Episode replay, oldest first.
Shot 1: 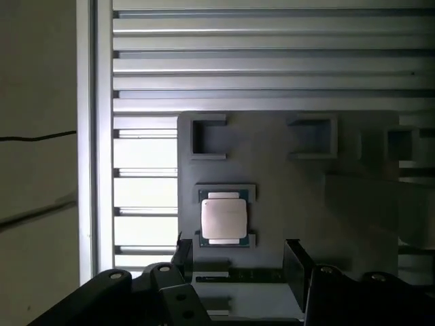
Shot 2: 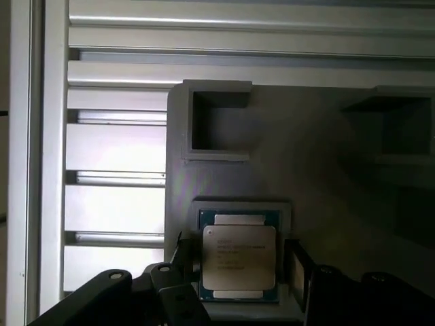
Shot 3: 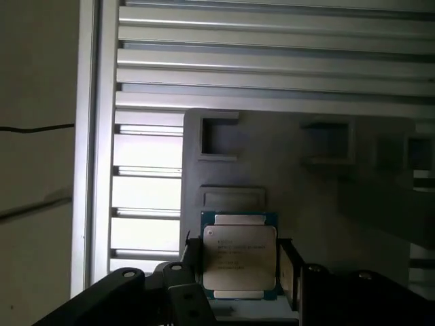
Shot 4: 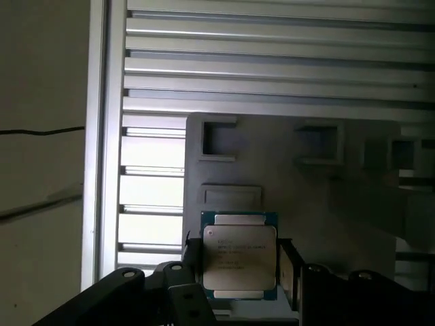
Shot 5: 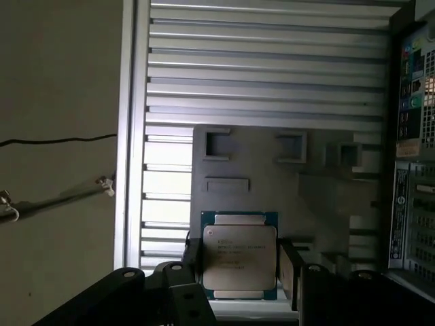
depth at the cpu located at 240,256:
0.16 m
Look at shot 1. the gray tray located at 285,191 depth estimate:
0.26 m
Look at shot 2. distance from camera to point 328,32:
0.17 m
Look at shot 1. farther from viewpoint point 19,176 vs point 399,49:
Point 19,176
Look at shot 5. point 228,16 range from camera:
0.36 m
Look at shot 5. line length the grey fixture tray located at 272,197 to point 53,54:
1.27 m
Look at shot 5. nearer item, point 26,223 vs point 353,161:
Point 353,161
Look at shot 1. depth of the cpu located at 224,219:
0.25 m
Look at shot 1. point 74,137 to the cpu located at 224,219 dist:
1.06 m
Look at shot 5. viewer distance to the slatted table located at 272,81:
0.36 m
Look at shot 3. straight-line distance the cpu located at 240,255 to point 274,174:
0.11 m
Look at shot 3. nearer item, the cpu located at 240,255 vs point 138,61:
The cpu located at 240,255
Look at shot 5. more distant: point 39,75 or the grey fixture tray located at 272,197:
Point 39,75
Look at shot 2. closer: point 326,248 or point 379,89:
Point 379,89
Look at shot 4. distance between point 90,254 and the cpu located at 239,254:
0.19 m
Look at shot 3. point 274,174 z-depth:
0.25 m
